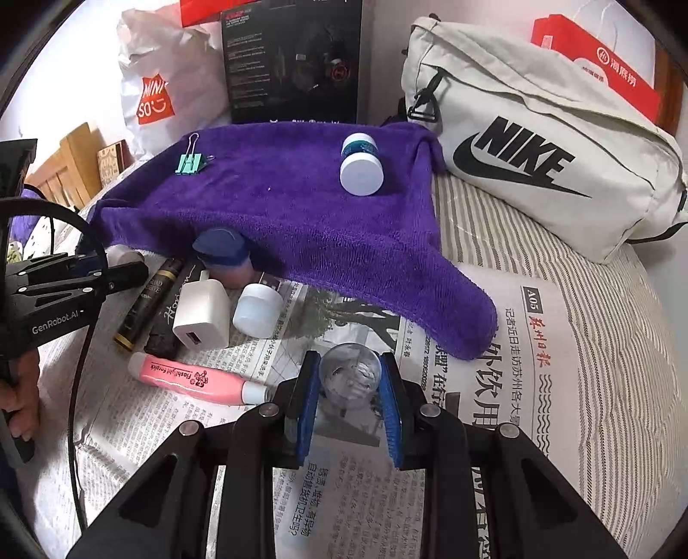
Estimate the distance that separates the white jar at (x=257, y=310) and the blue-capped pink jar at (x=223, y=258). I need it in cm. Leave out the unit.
3.7

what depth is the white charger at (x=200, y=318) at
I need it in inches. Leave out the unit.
4.4

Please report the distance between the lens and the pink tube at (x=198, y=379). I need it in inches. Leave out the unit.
4.2

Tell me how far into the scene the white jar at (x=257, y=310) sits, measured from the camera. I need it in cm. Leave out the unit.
12.4

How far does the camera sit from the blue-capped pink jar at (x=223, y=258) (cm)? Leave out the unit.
13.2

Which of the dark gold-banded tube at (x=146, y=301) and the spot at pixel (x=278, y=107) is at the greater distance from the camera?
spot at pixel (x=278, y=107)

